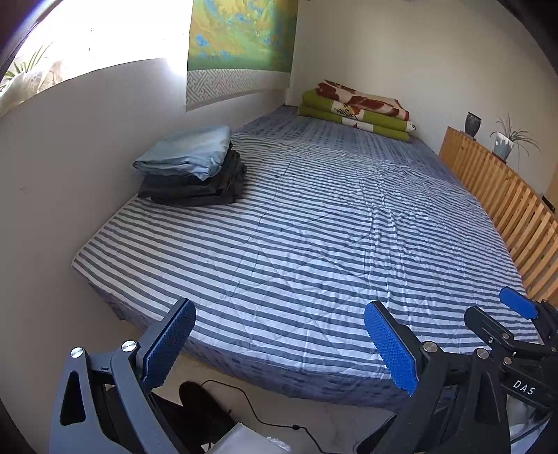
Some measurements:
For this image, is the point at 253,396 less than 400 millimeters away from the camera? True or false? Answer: False
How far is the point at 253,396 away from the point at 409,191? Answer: Approx. 79.7 centimeters
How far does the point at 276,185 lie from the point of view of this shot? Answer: Approx. 56.3 centimeters
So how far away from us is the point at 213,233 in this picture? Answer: Approx. 41.8 centimeters
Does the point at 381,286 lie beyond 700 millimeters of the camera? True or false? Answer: False
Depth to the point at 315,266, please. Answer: Approx. 37.1 centimeters
